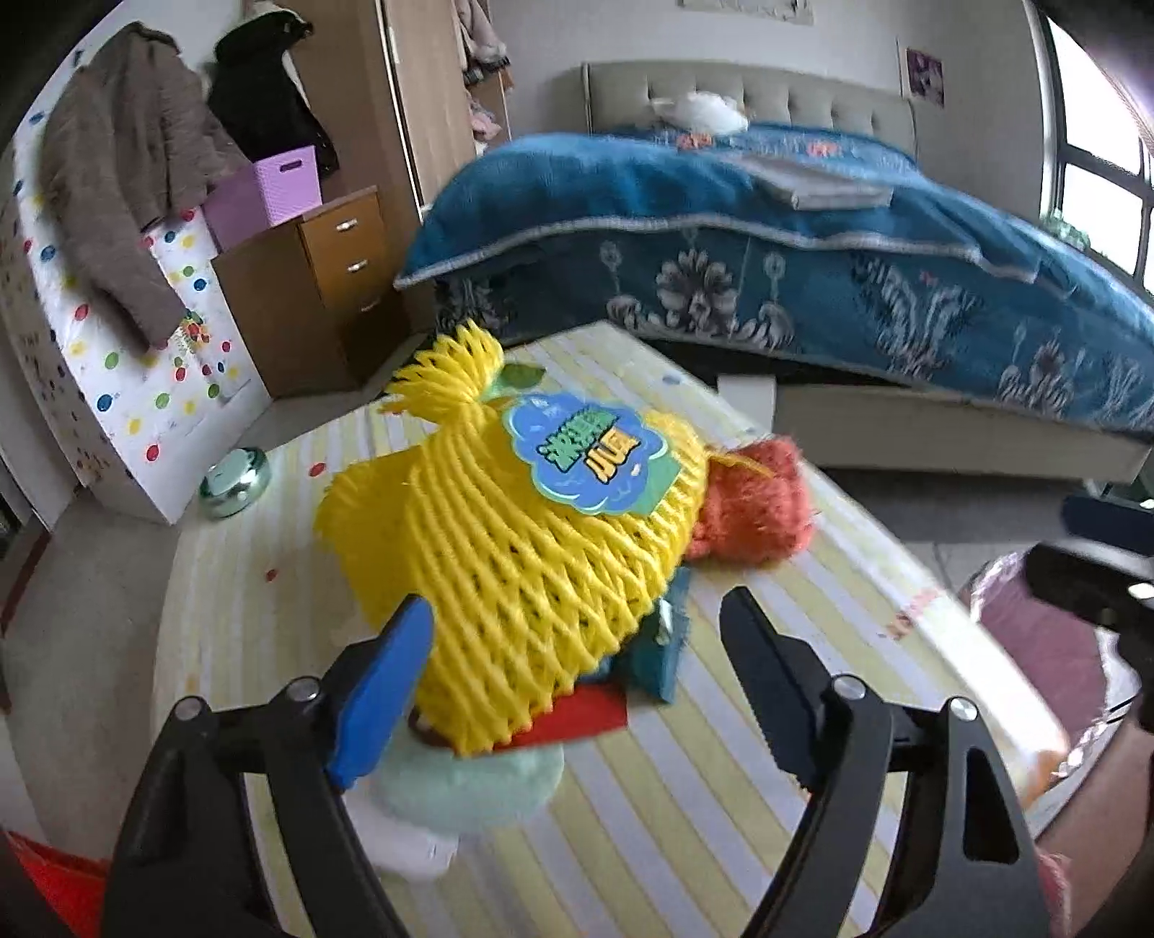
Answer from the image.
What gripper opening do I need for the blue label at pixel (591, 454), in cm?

6.2

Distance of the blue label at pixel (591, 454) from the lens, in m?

0.157

